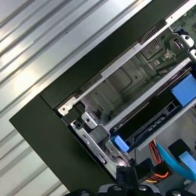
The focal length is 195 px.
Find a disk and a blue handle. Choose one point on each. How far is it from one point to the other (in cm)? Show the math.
Disk: pixel (151, 116), depth ≈ 19.2 cm
Blue handle: pixel (186, 90), depth ≈ 18.8 cm
Difference in the image plane ≈ 4.2 cm
Depth difference = 19.2 - 18.8 = 0.4 cm
Distance = √(difference in the image plane² + depth difference²) = √(4.2² + 0.4²) = 4.2 cm
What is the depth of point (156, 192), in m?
0.105
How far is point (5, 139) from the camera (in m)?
0.339
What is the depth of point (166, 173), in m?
0.194
